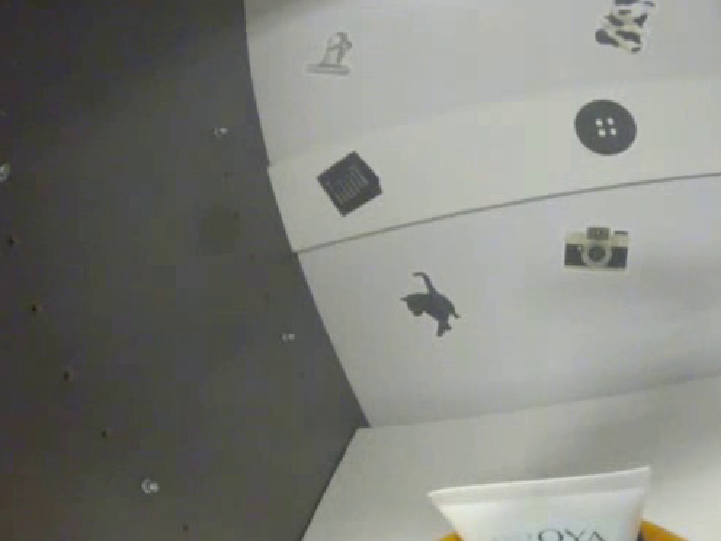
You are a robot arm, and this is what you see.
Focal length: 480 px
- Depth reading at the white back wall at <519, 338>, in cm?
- 32.3 centimetres
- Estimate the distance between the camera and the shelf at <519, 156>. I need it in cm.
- 29.2 centimetres
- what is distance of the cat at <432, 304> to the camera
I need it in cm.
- 33.3 centimetres
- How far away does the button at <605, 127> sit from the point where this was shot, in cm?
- 26.9 centimetres
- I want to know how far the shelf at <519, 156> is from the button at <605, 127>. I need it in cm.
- 6.1 centimetres
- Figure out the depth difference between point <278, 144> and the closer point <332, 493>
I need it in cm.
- 5.0 centimetres
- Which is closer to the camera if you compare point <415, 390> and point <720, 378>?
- point <720, 378>
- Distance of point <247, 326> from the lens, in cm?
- 28.2 centimetres
